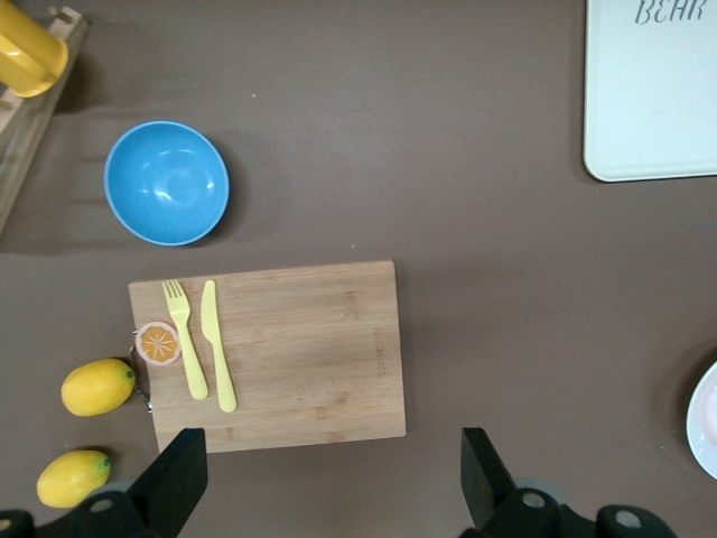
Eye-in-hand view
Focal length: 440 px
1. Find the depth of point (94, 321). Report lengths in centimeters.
55.1 cm
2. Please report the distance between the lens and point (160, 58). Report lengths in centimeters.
50.0 cm
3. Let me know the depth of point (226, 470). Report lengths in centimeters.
59.1 cm
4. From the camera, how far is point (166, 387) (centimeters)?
55.6 cm
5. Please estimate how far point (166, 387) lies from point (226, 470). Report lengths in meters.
0.144 m
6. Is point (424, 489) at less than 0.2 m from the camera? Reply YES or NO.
NO
